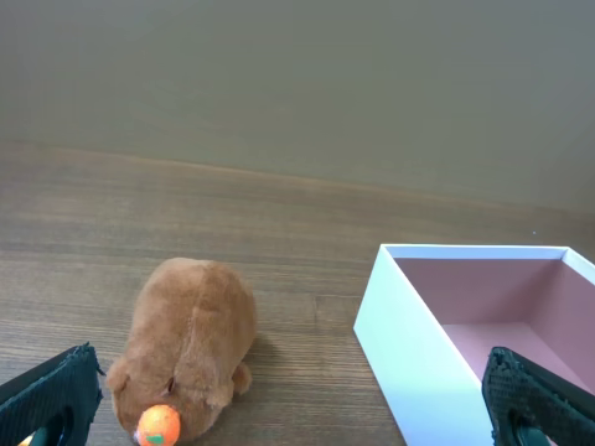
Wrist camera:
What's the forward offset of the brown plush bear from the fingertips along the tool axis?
Roughly 3.6 inches.
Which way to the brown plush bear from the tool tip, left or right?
Left.
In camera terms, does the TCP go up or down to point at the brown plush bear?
Down.
